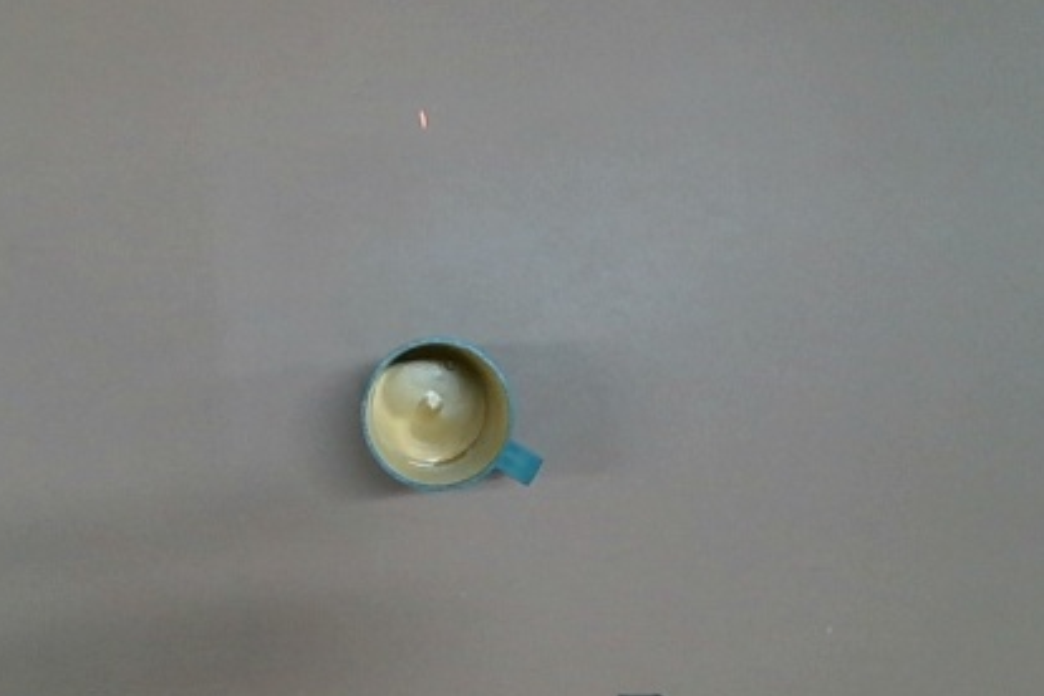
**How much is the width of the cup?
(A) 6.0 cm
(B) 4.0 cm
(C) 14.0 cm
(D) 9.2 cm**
D

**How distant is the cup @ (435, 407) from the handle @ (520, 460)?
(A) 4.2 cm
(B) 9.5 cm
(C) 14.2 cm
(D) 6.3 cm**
D

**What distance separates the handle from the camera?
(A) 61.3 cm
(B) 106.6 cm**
A

